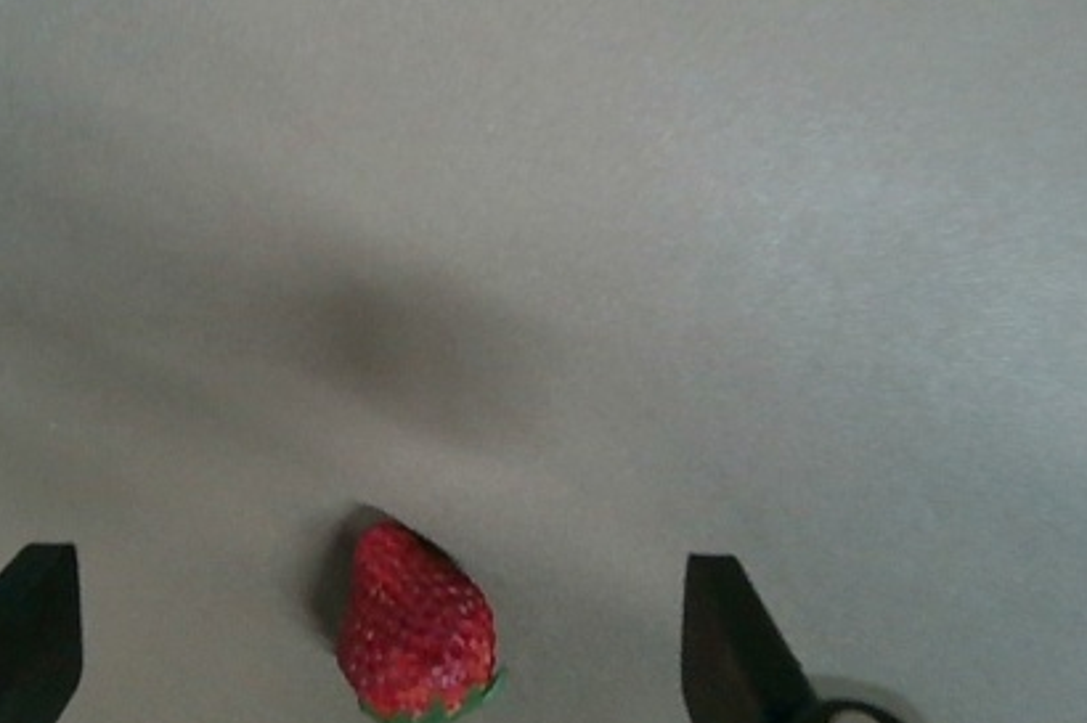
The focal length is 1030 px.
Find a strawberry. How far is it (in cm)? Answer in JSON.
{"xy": [417, 628], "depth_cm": 19.8}
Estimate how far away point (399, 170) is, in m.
0.20
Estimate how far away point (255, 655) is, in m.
0.21
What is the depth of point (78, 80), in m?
0.19
